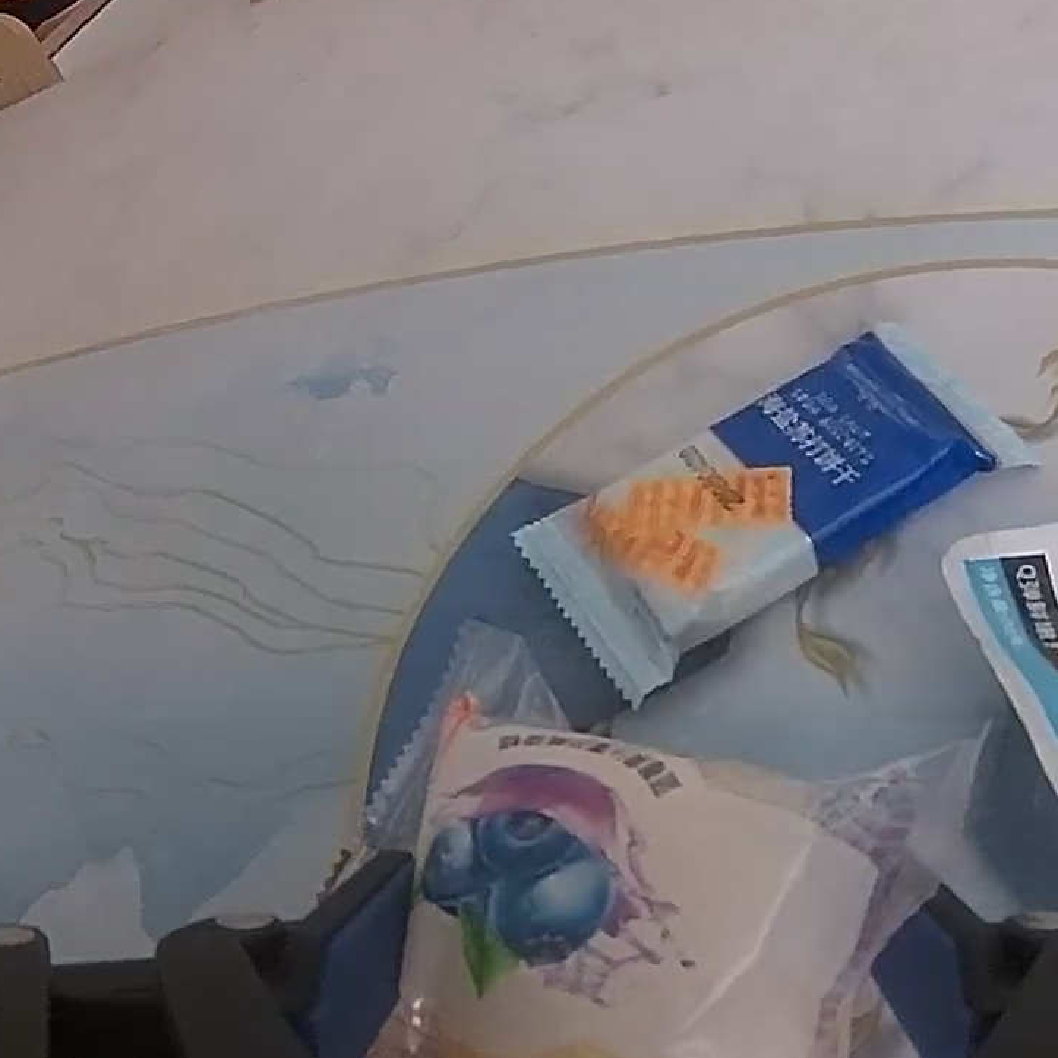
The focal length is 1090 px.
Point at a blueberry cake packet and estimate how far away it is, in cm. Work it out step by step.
Position in the image: (612, 934)
Edge pixels: (416, 887), (873, 996)
Size in the image = sqrt((873 - 416)^2 + (996 - 887)^2) = 470 px
True size ≈ 5.6 cm
Distance from the camera = focal length * true size / size in the image = 1090 * 5.6 / 470 = 13.0 cm
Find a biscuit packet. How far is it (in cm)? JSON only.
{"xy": [774, 526], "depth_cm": 20.5}
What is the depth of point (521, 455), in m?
0.256
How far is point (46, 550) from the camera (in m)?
0.291
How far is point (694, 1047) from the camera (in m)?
0.114
